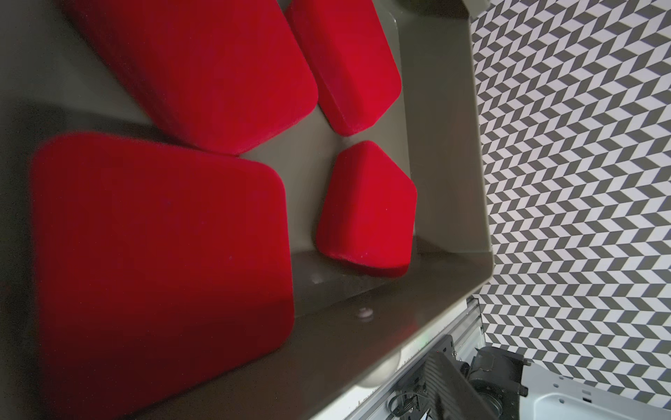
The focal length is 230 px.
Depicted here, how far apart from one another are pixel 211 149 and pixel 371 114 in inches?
3.37

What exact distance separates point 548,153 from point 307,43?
0.637 m

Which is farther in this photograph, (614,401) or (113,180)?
(614,401)

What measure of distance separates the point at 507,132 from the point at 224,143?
0.693 m

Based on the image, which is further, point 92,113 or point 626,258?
point 626,258

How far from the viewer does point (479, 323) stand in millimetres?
667

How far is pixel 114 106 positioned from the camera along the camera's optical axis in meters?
0.073

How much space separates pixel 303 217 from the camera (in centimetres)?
12.0

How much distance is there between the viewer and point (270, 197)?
0.079 m

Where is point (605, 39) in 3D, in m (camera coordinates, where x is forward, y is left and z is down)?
(0.467, -0.496, -0.348)

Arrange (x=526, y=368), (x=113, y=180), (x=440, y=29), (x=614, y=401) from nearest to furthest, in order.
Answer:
(x=113, y=180) < (x=440, y=29) < (x=614, y=401) < (x=526, y=368)

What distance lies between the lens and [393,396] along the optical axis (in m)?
0.361

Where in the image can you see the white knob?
(381, 370)

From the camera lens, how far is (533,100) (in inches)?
21.56

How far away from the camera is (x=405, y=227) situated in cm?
14.7

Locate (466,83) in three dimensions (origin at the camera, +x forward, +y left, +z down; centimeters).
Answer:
(16.8, -8.0, -9.5)

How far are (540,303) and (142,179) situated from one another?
0.748 m

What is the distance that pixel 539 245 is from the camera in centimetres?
56.6
